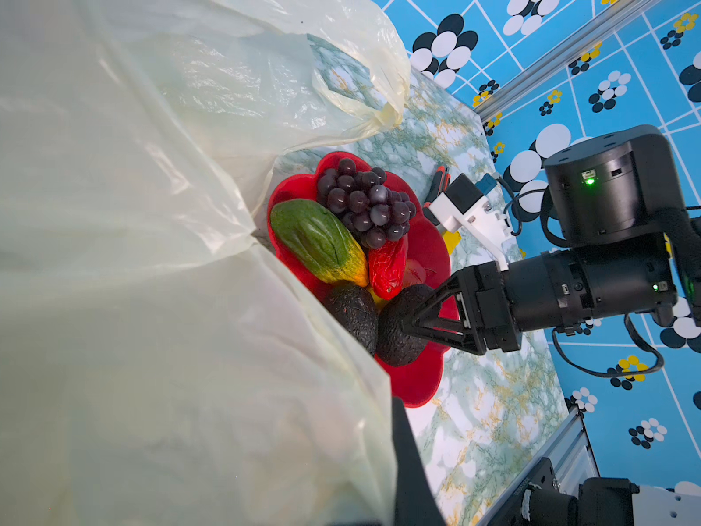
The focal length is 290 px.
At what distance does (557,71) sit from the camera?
62.9 cm

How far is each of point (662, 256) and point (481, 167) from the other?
0.530 metres

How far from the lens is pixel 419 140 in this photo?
0.514 m

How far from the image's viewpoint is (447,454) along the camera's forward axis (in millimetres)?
361

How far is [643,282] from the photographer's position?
0.180m

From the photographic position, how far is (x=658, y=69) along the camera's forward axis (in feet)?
1.608

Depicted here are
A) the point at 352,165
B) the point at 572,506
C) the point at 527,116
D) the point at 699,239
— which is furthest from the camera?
the point at 527,116

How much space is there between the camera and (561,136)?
0.630 metres

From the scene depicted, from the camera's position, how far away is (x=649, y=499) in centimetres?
30.9

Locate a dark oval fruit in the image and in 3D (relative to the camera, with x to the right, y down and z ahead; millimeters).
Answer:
(394, 346), at (47, 77, 294)

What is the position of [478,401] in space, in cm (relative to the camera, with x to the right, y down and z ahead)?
(19.0, 18.8, 42.4)

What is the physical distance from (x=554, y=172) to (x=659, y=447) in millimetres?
672

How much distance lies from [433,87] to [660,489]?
0.694 meters

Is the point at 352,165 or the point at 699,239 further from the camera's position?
the point at 352,165

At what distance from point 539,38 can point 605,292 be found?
26.21 inches

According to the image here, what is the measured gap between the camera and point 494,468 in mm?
405

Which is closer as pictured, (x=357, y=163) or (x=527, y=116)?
(x=357, y=163)

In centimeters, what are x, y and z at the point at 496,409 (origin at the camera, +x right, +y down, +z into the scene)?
(22.8, 21.1, 44.4)
